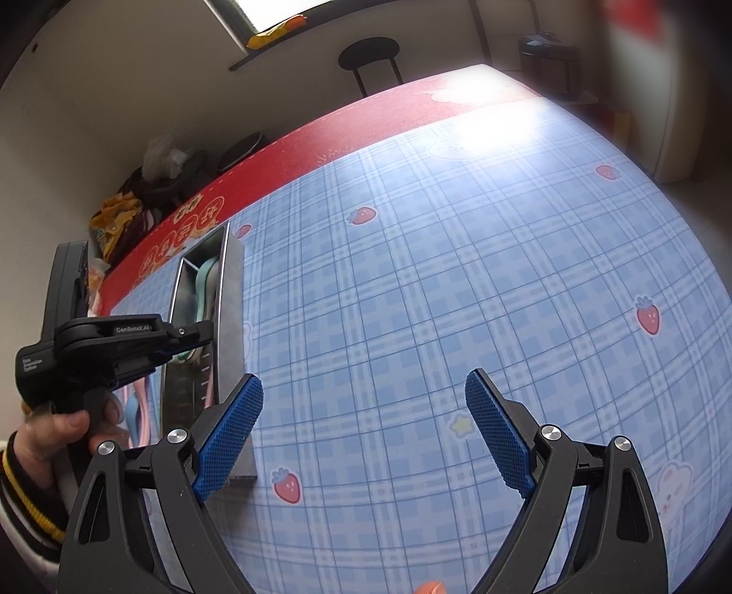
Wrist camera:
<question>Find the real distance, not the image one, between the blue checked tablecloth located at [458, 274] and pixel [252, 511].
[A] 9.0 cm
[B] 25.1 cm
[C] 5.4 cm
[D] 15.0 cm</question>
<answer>[B]</answer>
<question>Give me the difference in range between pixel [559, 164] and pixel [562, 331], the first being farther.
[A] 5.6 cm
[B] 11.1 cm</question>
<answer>[A]</answer>
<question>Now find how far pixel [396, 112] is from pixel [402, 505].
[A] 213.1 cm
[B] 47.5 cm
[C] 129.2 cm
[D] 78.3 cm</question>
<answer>[B]</answer>
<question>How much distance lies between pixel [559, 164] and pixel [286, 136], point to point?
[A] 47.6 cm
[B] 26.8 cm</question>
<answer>[A]</answer>
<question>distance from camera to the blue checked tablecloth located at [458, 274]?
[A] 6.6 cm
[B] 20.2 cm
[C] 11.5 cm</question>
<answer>[B]</answer>
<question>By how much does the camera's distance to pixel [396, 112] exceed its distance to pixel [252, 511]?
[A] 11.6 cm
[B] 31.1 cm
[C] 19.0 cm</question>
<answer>[C]</answer>
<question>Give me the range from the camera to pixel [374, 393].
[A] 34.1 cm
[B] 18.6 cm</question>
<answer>[B]</answer>
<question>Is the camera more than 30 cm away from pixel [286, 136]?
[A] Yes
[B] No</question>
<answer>[A]</answer>
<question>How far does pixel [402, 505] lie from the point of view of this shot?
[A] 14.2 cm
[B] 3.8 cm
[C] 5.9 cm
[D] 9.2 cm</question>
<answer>[A]</answer>
